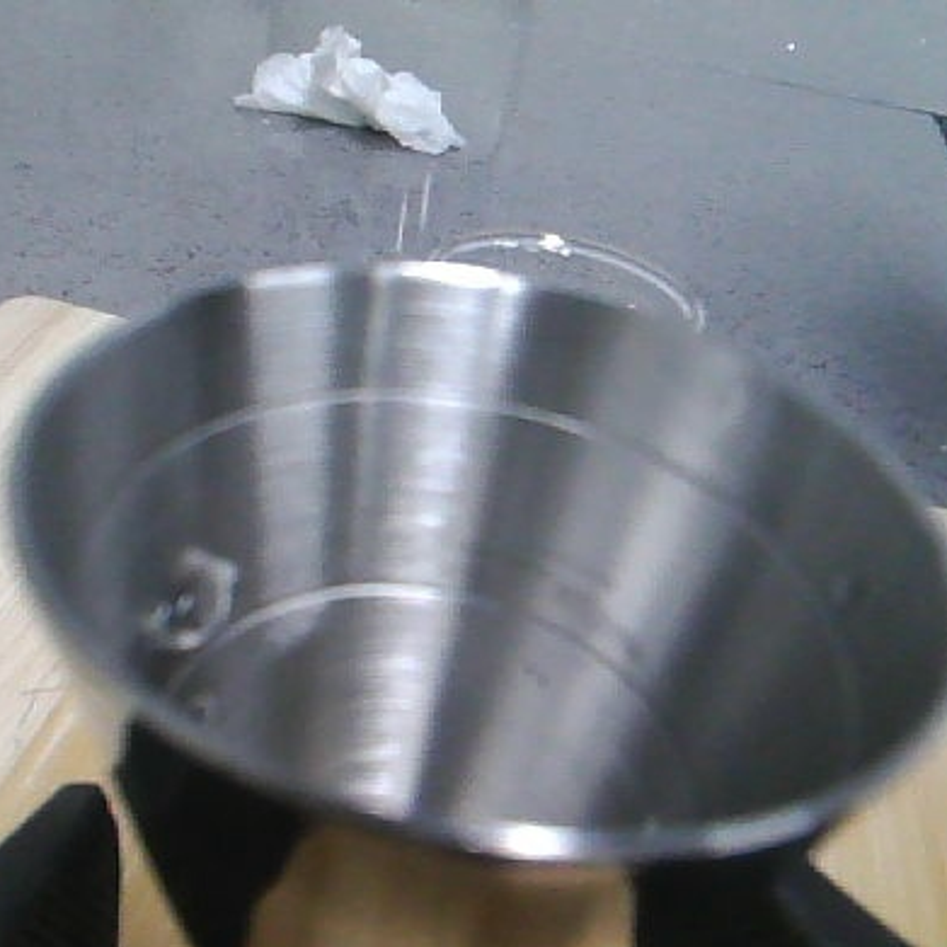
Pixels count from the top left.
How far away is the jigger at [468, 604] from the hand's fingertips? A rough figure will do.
The gap is 3 centimeters.
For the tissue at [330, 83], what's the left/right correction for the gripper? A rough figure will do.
Estimate: 2 centimeters to the left.
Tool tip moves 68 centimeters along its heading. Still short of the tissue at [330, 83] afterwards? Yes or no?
no
